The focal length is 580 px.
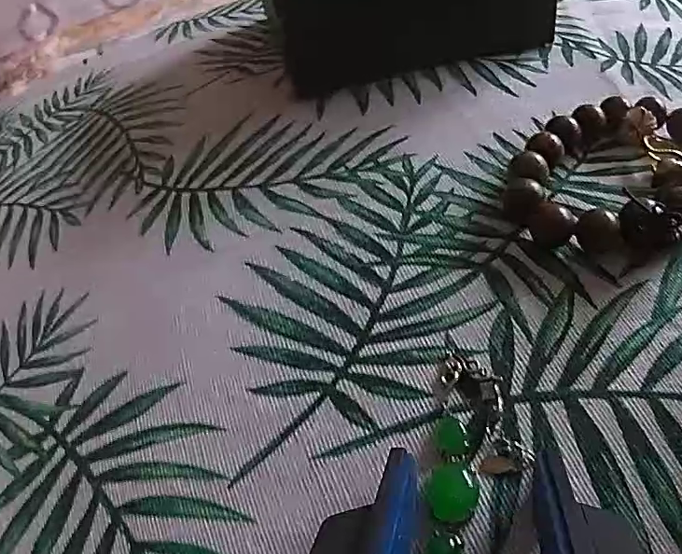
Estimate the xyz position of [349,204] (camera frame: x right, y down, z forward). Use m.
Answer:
(0.002, -0.024, 0.194)

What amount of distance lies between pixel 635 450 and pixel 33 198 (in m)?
0.269

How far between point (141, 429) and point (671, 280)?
0.159 metres

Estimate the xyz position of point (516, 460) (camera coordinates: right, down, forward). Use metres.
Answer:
(0.040, 0.043, 0.124)

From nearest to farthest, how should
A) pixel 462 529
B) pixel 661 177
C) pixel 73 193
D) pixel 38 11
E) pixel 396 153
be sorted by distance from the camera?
pixel 462 529 < pixel 661 177 < pixel 396 153 < pixel 73 193 < pixel 38 11

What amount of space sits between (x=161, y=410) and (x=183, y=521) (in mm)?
34

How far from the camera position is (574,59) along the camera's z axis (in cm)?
23.9

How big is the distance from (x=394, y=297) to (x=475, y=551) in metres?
0.076

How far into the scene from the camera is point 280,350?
159 millimetres

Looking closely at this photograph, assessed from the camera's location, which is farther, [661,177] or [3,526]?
[661,177]

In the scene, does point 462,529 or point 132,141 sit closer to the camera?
point 462,529

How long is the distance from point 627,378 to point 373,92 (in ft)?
0.541

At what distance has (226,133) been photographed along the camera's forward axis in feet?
0.796

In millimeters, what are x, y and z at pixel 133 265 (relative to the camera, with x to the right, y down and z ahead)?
(-75, -5, 198)

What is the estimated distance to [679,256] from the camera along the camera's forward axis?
0.502 ft

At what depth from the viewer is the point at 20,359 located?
0.591 feet

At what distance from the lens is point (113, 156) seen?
254 millimetres

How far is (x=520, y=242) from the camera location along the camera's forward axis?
0.168 meters

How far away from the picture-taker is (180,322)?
17.4cm

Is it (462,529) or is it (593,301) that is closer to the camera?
(462,529)

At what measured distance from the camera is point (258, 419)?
14.6 cm

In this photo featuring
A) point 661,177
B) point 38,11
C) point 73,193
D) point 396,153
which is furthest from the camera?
point 38,11
